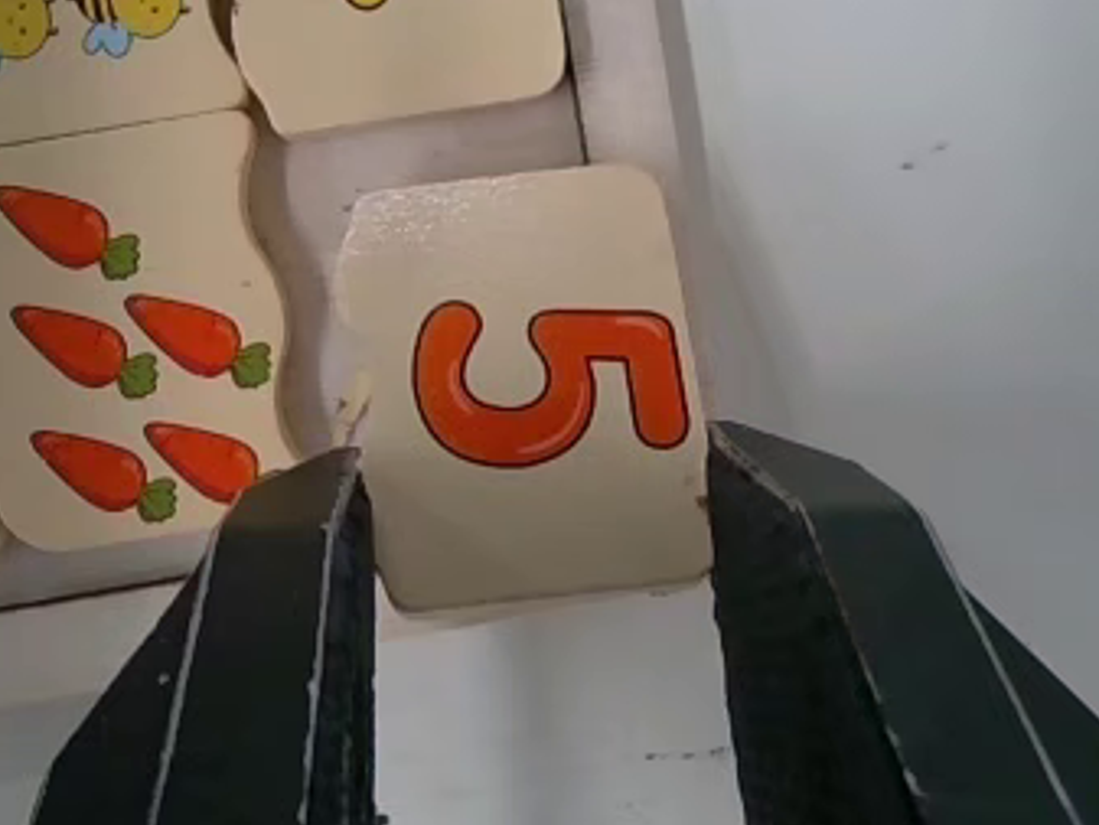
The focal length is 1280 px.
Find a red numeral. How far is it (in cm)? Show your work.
Position in the image: (533, 432)
Endpoints: (548, 460), (557, 311)
Size in pixels = √((557 − 548)² + (460 − 311)²) = 149 px
Actual size ≈ 1.2 cm
Depth = focal length × actual size ÷ size in pixels = 1280 × 1.2 ÷ 149 = 10.3 cm
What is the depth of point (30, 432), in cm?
11.1
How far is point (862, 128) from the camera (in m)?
0.112
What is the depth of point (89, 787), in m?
0.065
